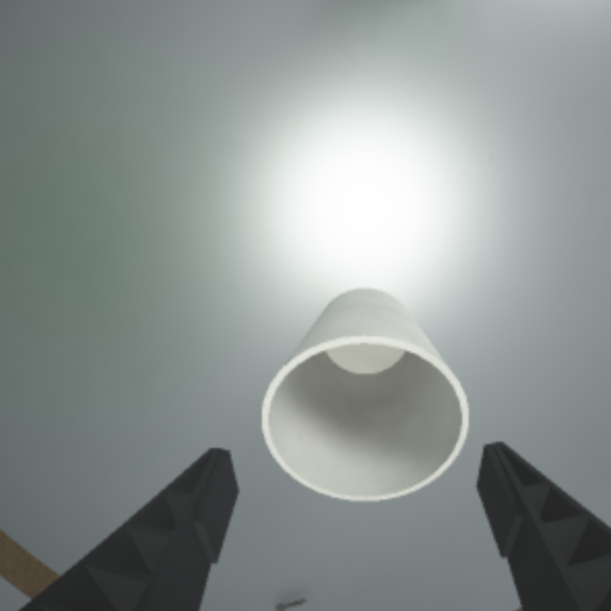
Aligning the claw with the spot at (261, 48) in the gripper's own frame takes 5.7 cm to the left and 15.7 cm up.
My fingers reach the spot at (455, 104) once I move 6.2 cm to the right, 12.1 cm up and 16.2 cm forward.
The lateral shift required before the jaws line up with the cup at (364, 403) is 0.6 cm to the right.
